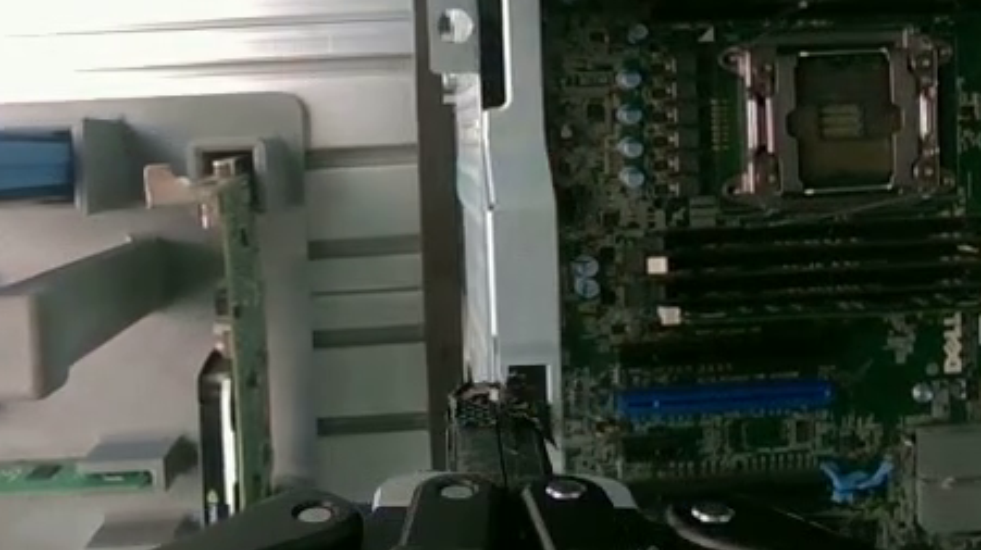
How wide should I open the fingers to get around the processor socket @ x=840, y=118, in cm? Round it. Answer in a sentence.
Side to side, the width of the processor socket @ x=840, y=118 is about 8 centimetres.

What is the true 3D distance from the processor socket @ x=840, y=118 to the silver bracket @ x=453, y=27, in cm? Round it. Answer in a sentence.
The actual distance between the processor socket @ x=840, y=118 and the silver bracket @ x=453, y=27 is close to 22 centimetres.

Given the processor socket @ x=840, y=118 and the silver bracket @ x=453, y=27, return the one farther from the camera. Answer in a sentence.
Between the processor socket @ x=840, y=118 and the silver bracket @ x=453, y=27, the more distant from the lens is the processor socket.

